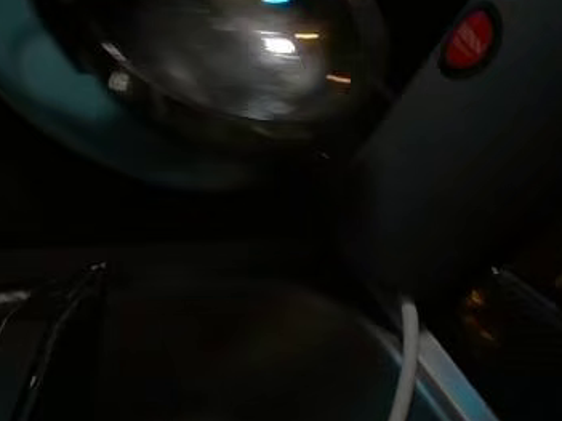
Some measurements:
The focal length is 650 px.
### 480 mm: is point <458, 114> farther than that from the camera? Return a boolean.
False

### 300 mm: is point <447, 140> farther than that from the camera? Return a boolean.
True

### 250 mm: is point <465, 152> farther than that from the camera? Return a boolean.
True

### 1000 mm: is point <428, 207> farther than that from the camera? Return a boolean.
False

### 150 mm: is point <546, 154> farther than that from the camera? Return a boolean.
True

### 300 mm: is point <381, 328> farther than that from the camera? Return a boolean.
True

